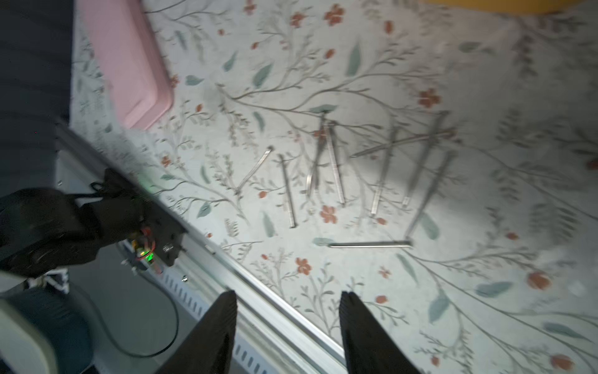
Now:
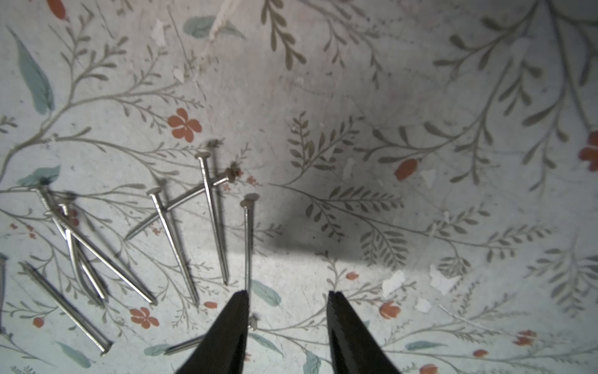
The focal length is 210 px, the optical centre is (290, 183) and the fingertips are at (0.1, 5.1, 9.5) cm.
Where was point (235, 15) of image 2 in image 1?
[495, 43]
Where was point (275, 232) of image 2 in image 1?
[460, 182]
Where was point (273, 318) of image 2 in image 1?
[425, 249]
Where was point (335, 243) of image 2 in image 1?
[507, 204]
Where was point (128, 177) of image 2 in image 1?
[375, 120]
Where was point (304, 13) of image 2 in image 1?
[546, 48]
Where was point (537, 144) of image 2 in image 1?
out of view
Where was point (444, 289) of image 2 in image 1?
out of view
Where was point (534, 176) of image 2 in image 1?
out of view
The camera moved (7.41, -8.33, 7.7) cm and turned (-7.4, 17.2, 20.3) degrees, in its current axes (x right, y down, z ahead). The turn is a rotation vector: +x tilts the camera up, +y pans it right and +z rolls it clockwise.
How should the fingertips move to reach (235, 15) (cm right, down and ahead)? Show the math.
In image 1: (495, 43)
Lens distortion: small
With the camera's turn undone = (495, 43) rotated by (7.4, -17.2, -20.3) degrees = (357, -18)
Shift in x = 357 - 235 = 122 px
Pixels from centre = 357 - 290 = 67 px
Depth = (focal length * move right - pixels from centre * move ahead) / shift = (210 * 7.41 - 67 * 7.7) / 122 = (1556.1 - 515.9) / 122 = 1040.2 / 122 = 8.5 cm
Right of the camera ≈ -2.2 cm
Down from the camera ≈ -6.4 cm
Offset = (right, down, depth) - fingertips = (-2.2, -6.4, 8.5) - (0.1, 5.1, 9.5) = (-2.3, -11.5, -1.0) cm
Is that point where the fingertips would close? no
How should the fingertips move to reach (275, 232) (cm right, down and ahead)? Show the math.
In image 1: (460, 182)
Lens distortion: small
With the camera's turn undone = (460, 182) rotated by (7.4, -17.2, -20.3) degrees = (364, 117)
Shift in y = 117 - 232 = -115 px
Pixels from centre = 117 - 183 = -66 px
Depth = (focal length * move down - pixels from centre * move ahead) / shift = (210 * (-8.33) - (-66) * 7.7) / (-115) = (-1749.3 - (-508.2)) / (-115) = -1241.1 / (-115) = 10.8 cm
Right of the camera = (x - centre x) * depth / focal length = (275 - 290) * 10.8 / 210 = -0.8 cm
Down from the camera = (y - centre y) * depth / focal length = (232 - 183) * 10.8 / 210 = 2.5 cm
Offset = (right, down, depth) - fingertips = (-0.8, 2.5, 10.8) - (0.1, 5.1, 9.5) = (-0.9, -2.6, 1.3) cm
Is that point where the fingertips would close? no
